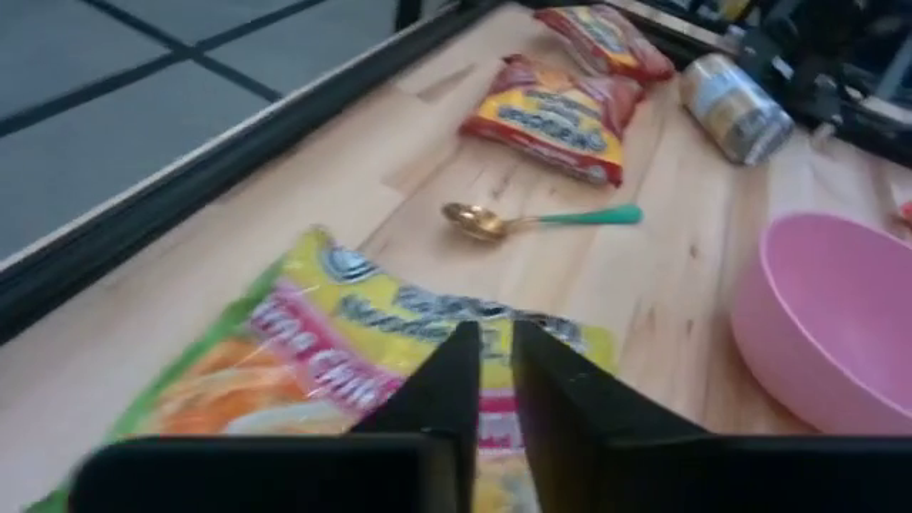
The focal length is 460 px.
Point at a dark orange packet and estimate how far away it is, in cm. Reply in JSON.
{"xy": [552, 113], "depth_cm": 37.0}
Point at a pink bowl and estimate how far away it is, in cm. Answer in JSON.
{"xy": [821, 312], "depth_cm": 31.8}
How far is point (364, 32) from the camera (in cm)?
227.2
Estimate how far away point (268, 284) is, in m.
0.26
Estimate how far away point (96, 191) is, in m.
1.37
